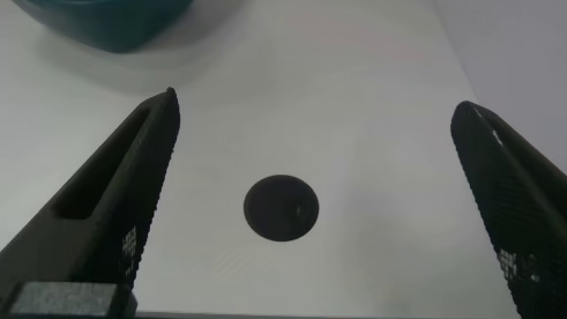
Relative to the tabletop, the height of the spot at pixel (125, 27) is 4 centimeters.
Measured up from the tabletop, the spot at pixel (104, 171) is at 18 centimeters.
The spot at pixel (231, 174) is 0 centimeters above the tabletop.
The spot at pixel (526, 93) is 5 centimeters above the tabletop.
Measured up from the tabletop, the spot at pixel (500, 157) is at 17 centimeters.
